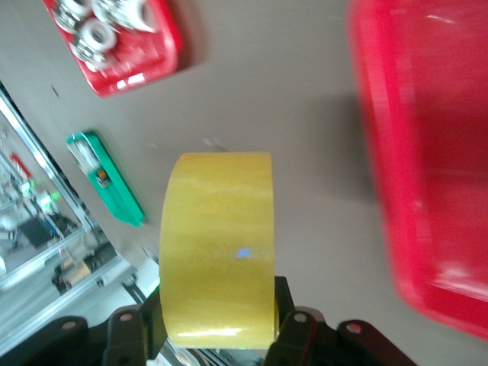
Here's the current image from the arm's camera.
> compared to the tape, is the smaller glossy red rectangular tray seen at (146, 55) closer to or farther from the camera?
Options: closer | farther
farther
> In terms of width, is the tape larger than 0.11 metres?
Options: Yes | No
No
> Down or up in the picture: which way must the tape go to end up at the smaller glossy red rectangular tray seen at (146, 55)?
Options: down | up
up
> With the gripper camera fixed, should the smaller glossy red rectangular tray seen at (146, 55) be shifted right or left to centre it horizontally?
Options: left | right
right
